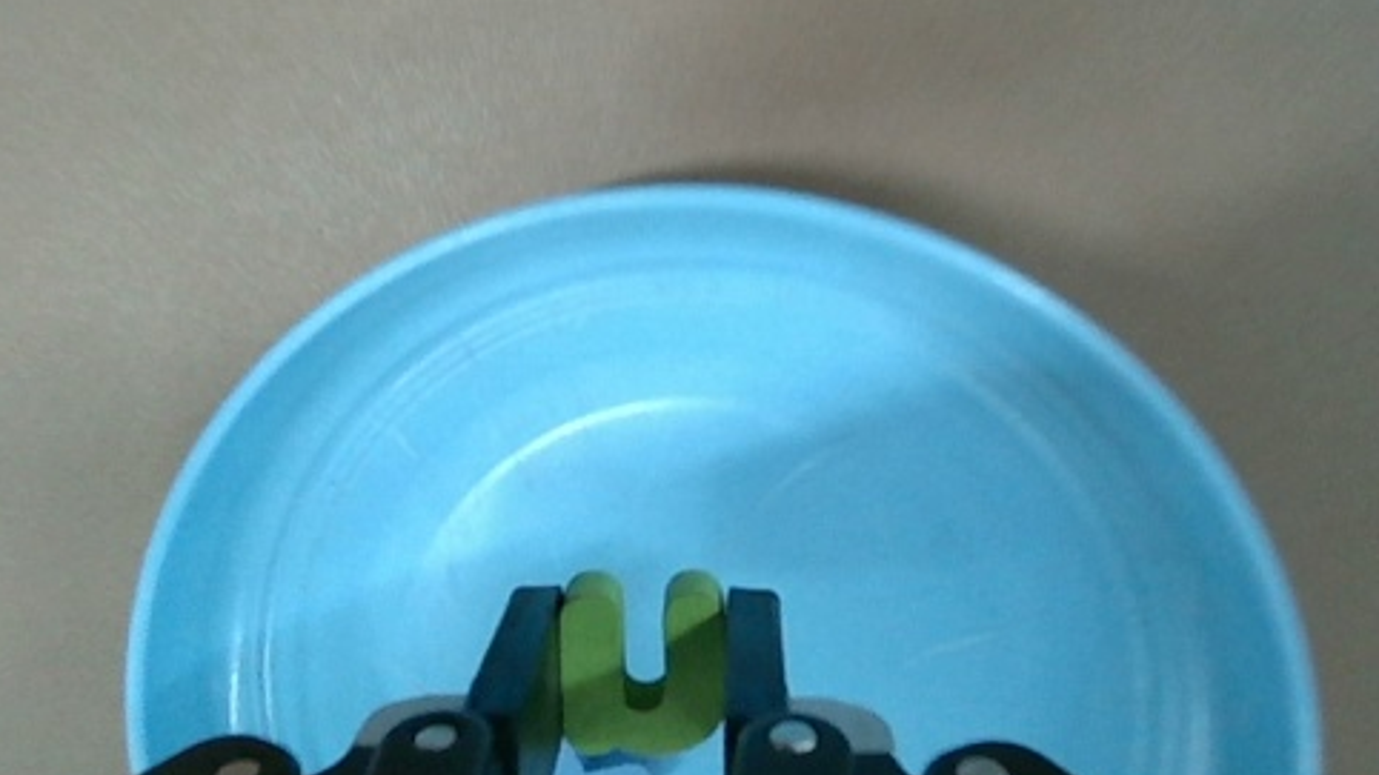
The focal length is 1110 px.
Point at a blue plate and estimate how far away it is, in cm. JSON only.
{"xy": [793, 393], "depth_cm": 19.4}
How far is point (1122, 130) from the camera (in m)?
0.188
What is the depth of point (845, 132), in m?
0.192
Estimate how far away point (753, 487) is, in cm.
19.8
